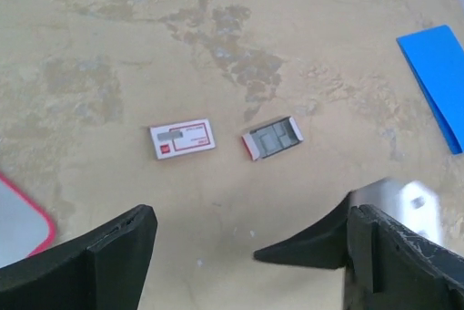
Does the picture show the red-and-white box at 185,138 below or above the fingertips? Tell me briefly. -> In the picture, the red-and-white box at 185,138 is above the fingertips.
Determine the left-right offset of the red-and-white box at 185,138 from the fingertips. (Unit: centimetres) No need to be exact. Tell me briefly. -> Approximately 10 centimetres to the left.
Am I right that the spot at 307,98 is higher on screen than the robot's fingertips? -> Yes.
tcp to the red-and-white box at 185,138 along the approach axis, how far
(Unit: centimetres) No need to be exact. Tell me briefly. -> 23 centimetres more.
